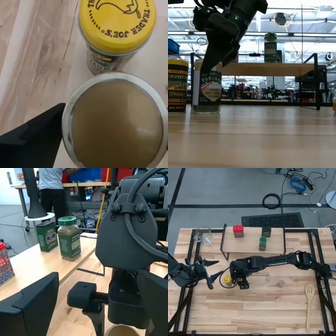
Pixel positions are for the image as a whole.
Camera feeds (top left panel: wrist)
How far am I from the tan jar at (115,122), measured at the fingertips?
(A) 1.4 centimetres
(B) 2.1 centimetres
(C) 3.2 centimetres
(D) 4.9 centimetres
Answer:
(C) 3.2 centimetres
